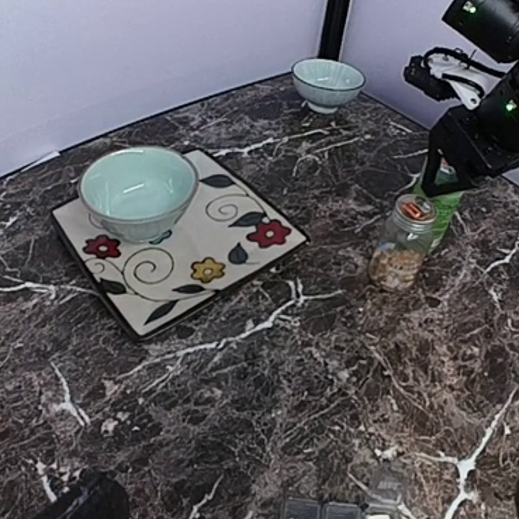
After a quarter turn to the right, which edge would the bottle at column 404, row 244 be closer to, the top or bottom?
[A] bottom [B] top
A
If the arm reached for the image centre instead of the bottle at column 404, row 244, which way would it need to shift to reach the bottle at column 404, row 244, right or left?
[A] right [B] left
A
